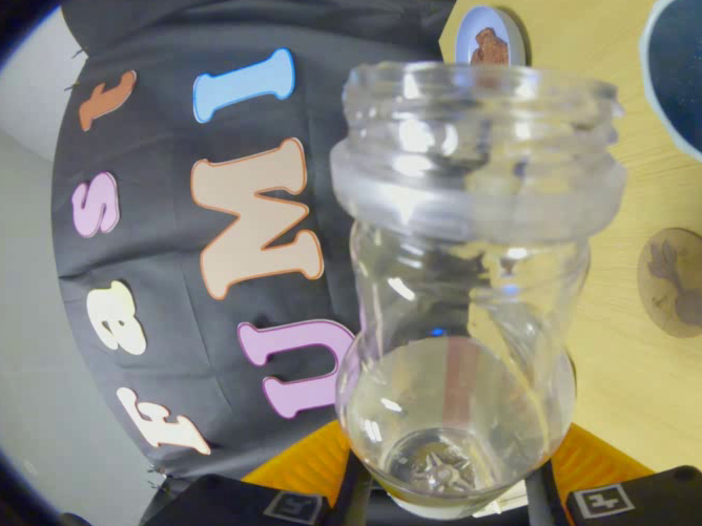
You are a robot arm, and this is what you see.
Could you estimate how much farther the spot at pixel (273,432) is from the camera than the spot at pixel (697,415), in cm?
67.7 cm.
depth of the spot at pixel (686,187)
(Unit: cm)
12.4 cm.
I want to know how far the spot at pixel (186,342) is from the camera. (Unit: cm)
79.0 cm.
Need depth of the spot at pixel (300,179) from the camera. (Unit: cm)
70.5 cm.
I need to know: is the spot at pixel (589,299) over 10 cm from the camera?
Yep.
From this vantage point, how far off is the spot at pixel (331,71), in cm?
66.6 cm.
